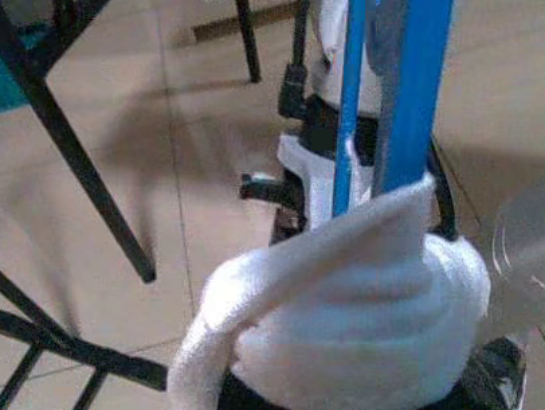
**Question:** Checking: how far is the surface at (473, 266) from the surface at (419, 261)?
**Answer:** 1.1cm

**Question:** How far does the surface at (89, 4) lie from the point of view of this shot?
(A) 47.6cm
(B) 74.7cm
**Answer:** B

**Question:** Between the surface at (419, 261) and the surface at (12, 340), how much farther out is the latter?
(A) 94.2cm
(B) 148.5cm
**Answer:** A

